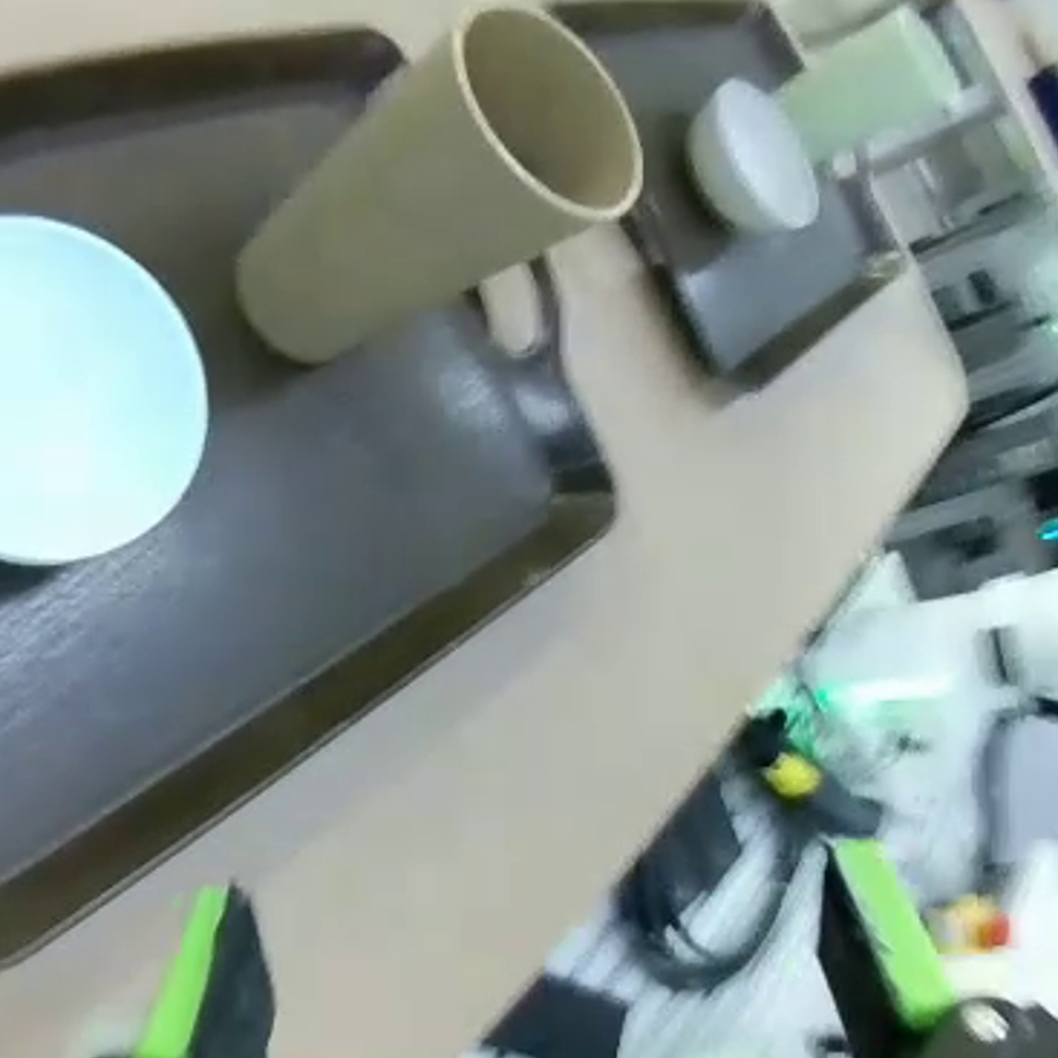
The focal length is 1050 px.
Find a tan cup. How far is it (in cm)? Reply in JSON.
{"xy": [494, 148], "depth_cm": 30.8}
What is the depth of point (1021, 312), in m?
2.080
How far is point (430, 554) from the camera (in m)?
0.466
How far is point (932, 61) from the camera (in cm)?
70.4
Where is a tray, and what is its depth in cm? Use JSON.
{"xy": [27, 736], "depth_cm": 32.4}
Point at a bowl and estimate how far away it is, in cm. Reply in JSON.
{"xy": [33, 393], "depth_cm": 33.7}
